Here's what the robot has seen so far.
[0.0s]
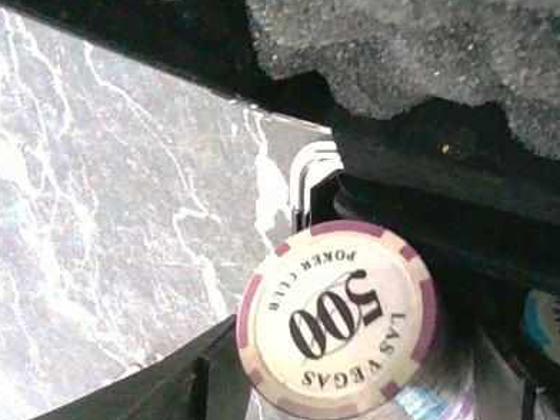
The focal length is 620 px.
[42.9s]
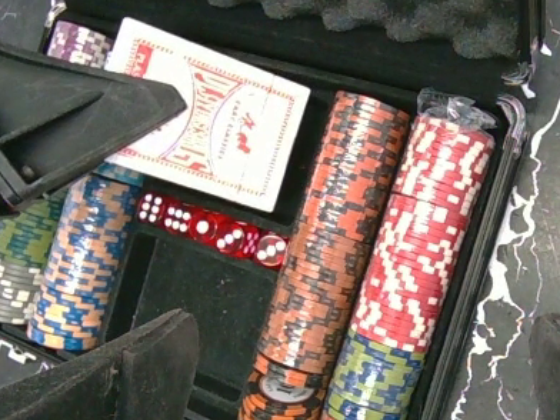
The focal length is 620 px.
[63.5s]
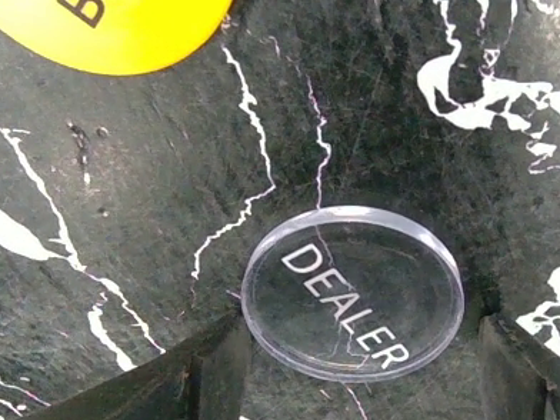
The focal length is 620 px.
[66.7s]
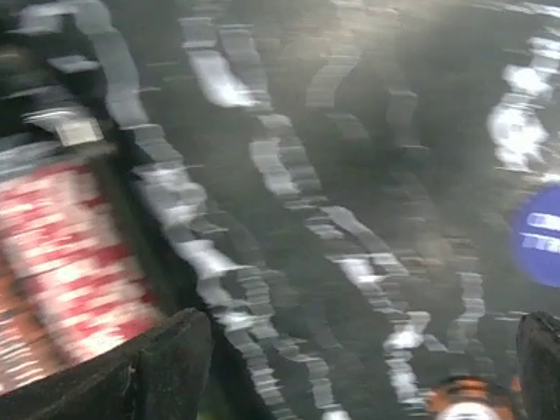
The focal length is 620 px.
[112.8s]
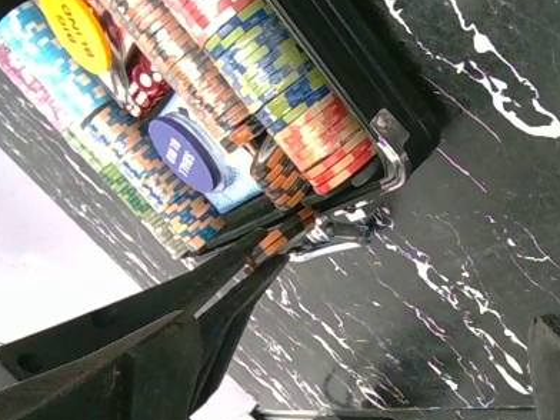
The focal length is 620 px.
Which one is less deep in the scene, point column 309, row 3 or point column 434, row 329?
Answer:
Point column 309, row 3.
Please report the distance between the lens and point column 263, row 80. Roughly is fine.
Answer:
Roughly 23 cm.
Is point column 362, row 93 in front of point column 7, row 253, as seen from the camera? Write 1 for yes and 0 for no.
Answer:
1
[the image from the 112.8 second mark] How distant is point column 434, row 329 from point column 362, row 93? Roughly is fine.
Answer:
Roughly 19 cm.
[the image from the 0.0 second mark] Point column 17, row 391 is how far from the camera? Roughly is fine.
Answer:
Roughly 38 cm.
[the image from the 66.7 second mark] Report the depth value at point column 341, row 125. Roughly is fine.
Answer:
Roughly 27 cm.
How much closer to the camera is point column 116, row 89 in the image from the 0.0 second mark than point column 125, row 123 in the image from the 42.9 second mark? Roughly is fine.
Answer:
8 cm.
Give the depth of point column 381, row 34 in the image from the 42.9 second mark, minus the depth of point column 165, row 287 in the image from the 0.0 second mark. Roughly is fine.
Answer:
5 cm.
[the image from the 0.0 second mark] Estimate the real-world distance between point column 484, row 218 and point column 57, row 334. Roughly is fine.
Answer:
Roughly 25 cm.
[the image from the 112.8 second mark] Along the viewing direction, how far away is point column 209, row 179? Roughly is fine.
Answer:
Roughly 34 cm.
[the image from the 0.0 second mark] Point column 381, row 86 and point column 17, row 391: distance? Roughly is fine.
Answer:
Roughly 34 cm.
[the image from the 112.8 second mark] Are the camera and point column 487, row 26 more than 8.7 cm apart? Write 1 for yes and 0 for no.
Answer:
1
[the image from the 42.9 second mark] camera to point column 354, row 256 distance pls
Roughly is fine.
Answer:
Roughly 30 cm.
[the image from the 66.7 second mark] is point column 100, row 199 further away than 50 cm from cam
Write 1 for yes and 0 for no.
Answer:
0
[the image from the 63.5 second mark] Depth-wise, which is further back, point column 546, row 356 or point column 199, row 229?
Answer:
Point column 199, row 229.
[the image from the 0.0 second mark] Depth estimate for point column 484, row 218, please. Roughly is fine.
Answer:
Roughly 12 cm.
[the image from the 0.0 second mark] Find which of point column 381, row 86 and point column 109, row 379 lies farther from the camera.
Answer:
Point column 109, row 379.
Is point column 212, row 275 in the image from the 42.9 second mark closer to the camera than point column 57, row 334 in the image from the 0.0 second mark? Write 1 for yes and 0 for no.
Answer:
0
